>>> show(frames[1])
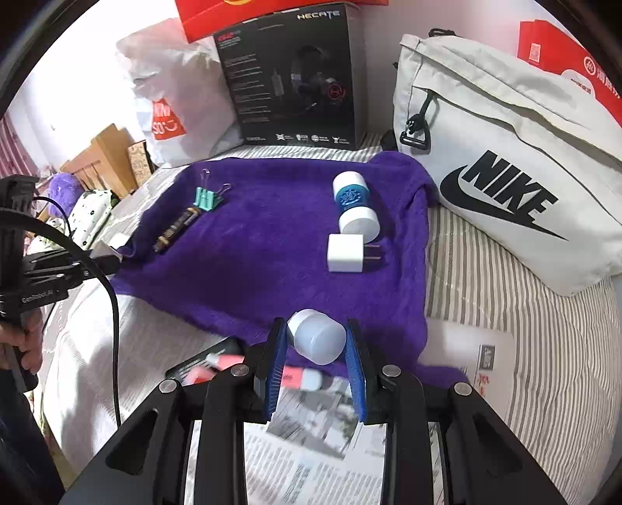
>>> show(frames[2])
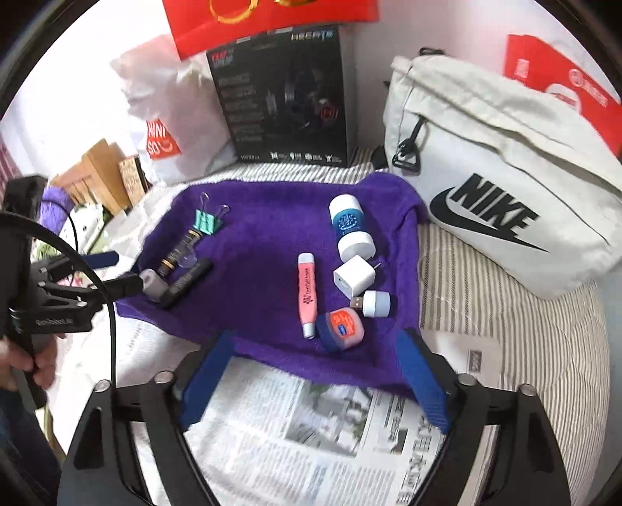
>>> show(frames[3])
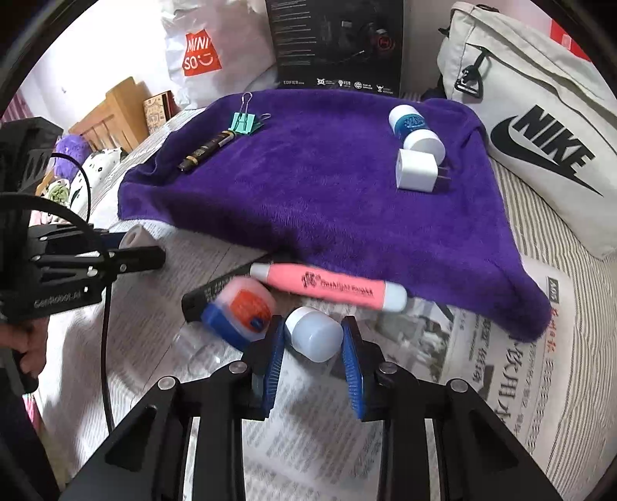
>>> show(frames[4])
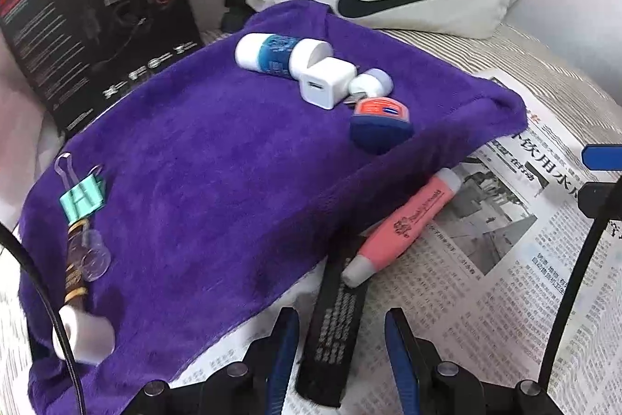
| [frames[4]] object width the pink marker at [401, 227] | 1.6 cm. |
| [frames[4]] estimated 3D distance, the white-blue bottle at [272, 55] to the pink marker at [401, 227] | 16.5 cm. |
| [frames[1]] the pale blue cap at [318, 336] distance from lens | 10.2 cm. |
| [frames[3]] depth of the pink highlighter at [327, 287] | 12.4 cm. |
